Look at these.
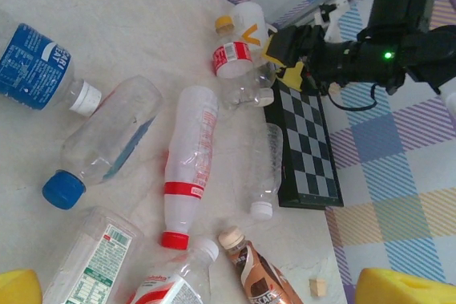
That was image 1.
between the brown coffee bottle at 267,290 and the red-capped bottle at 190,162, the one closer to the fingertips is the red-capped bottle.
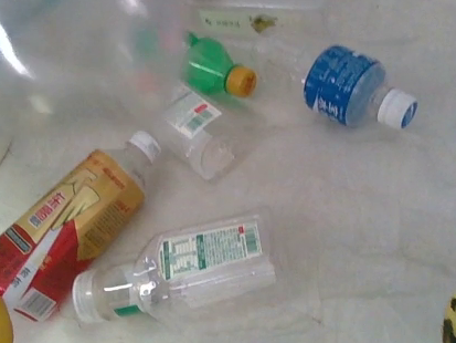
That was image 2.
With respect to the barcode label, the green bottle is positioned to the right in the frame.
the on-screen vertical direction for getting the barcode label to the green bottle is up
